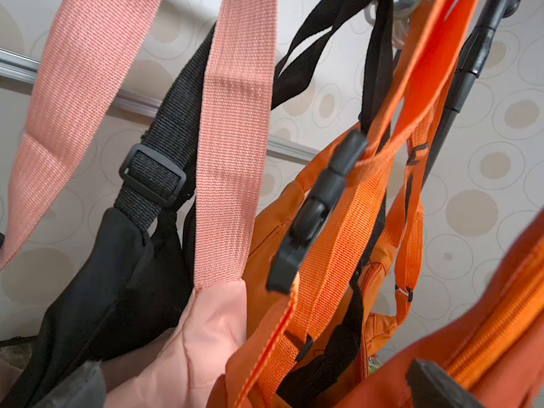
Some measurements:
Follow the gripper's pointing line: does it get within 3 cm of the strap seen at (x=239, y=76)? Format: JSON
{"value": false}
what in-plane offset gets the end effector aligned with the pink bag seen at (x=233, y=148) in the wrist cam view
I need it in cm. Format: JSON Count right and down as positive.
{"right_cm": -1.2, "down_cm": -3.8}
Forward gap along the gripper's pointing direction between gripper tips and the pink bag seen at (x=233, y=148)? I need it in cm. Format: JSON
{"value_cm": 10.4}
